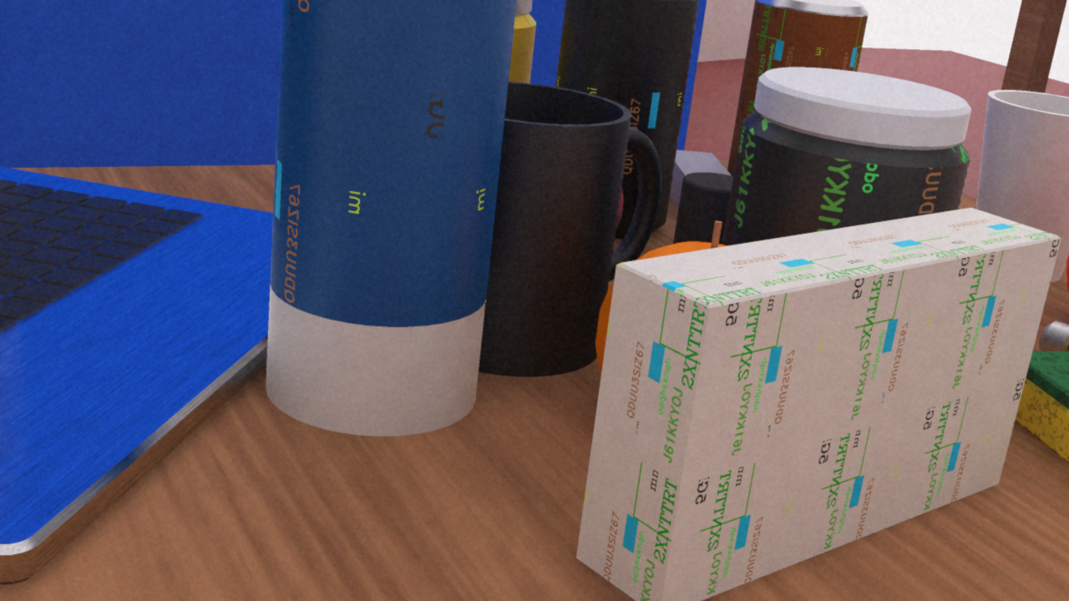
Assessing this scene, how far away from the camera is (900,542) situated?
0.419 m

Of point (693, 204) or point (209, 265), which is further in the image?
point (693, 204)

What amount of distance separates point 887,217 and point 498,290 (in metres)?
0.146

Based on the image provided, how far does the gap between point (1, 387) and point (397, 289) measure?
131mm

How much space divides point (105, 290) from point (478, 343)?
155 mm

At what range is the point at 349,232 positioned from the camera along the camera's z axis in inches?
16.71

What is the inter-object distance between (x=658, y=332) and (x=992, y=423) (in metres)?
0.162

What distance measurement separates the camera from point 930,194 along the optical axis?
0.489m

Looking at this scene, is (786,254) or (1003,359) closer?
(786,254)

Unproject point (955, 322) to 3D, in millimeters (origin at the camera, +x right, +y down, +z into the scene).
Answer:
(130, 7, 409)

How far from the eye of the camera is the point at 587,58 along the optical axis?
666mm

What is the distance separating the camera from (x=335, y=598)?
0.355 m

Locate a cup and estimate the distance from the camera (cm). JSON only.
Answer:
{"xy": [1027, 164], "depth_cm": 68.2}

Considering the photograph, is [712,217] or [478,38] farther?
[712,217]

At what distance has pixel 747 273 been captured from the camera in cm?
35.9

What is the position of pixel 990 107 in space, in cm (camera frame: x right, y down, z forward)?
(24.0, -10.2, 69.7)

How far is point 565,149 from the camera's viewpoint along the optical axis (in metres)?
0.482

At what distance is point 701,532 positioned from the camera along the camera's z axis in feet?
1.185
